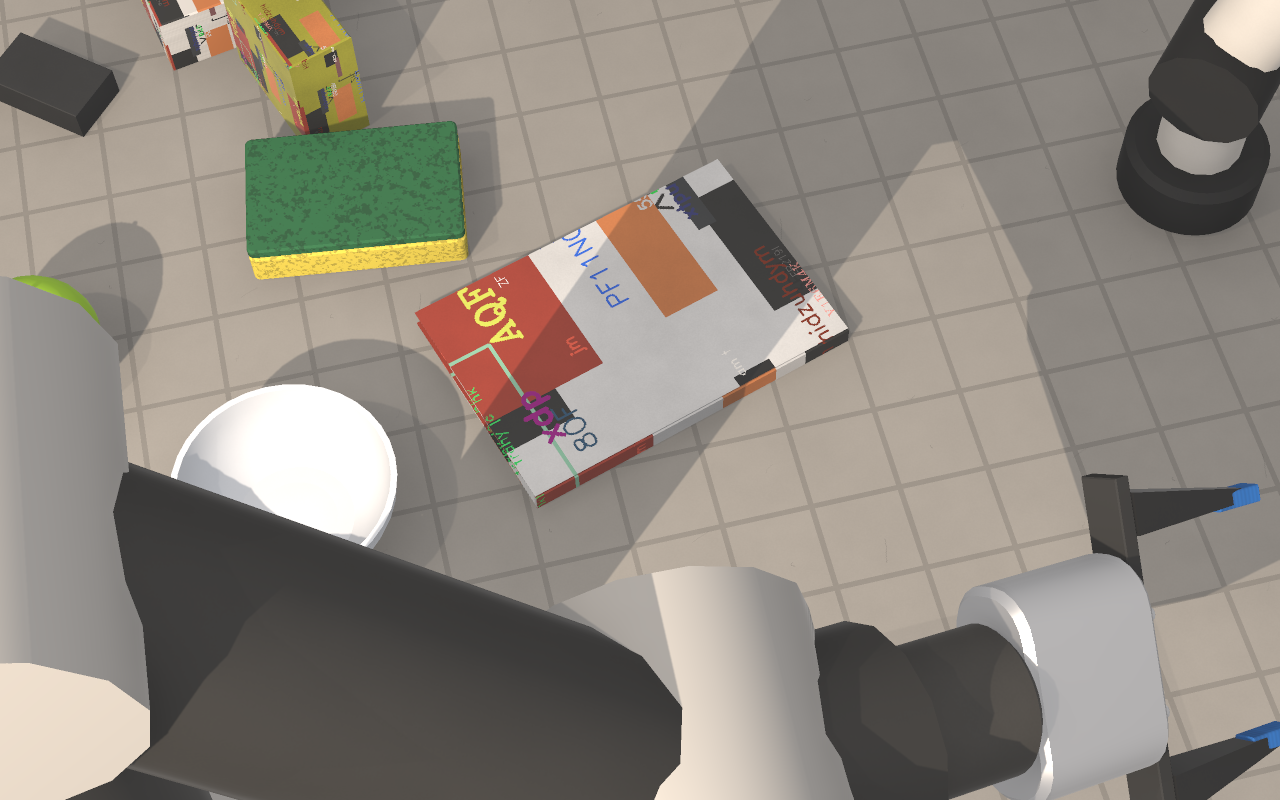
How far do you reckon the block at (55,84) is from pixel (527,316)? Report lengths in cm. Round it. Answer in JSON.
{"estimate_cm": 29}

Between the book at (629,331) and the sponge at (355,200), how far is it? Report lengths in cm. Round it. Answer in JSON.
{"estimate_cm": 15}

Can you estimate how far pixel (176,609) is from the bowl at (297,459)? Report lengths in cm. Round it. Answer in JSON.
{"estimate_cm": 49}

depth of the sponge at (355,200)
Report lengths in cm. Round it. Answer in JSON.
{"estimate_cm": 109}

